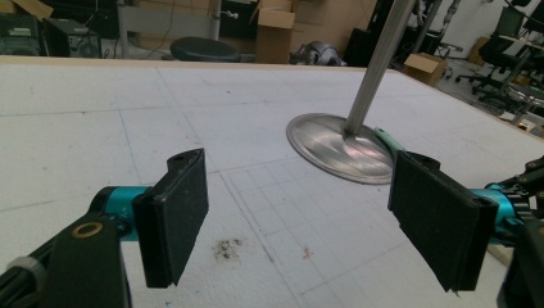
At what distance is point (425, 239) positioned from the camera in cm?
8.3

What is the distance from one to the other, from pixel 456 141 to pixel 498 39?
4.015m

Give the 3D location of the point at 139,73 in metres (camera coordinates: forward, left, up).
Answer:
(0.393, 0.188, 0.114)

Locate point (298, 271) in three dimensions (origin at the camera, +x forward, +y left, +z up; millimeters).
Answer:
(185, -17, -78)

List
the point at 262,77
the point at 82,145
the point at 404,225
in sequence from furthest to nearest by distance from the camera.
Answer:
the point at 262,77 → the point at 82,145 → the point at 404,225

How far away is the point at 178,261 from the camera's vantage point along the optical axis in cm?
7.5

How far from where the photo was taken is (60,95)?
0.304 metres

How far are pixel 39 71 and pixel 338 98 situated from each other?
42.2cm

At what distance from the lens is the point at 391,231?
0.234m

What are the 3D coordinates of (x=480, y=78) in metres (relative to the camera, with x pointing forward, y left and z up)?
(3.390, -2.557, 0.923)

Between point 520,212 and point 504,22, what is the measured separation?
453.4cm

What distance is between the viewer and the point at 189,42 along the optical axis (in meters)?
1.280

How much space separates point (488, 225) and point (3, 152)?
0.306 metres

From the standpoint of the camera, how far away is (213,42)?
1.372m

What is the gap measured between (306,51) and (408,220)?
9.248 feet

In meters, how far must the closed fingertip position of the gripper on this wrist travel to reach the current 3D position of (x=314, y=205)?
0.136

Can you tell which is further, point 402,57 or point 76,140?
point 402,57

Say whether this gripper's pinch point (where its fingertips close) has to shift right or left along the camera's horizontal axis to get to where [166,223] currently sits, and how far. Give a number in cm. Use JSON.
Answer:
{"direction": "left", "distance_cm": 3.6}

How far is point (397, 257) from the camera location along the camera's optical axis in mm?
212

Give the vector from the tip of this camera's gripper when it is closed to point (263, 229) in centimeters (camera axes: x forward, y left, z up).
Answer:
(9.6, 1.6, -4.9)

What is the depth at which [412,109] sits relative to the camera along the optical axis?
50.5 centimetres

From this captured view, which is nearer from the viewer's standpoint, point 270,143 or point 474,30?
point 270,143

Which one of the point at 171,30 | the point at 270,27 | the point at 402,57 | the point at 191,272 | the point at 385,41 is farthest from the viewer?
the point at 402,57

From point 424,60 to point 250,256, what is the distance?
312.2 cm

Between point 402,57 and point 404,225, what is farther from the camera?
point 402,57

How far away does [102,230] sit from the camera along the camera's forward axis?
6.2 centimetres

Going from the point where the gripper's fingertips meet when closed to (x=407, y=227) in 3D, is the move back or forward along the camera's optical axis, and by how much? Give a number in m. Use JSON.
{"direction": "back", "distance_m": 0.020}
